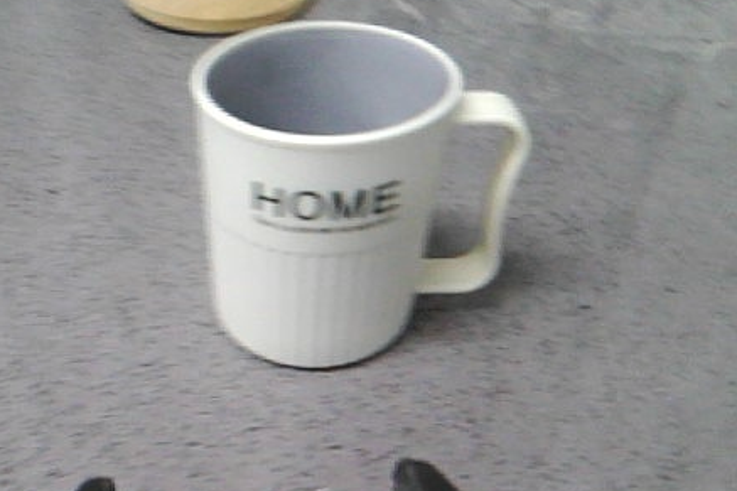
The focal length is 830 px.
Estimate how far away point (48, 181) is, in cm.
39.3
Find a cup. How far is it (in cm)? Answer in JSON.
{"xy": [328, 191], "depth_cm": 24.3}
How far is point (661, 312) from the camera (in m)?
0.318
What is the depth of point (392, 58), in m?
0.286
